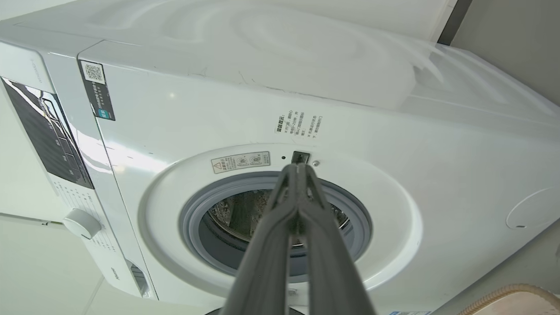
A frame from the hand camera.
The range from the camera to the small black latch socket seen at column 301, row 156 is 333 mm.
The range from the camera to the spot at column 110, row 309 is 1033 mm.
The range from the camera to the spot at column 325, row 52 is 394 mm.
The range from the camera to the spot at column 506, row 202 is 349 mm.
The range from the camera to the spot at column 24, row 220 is 1273 mm.
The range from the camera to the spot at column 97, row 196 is 382 mm.
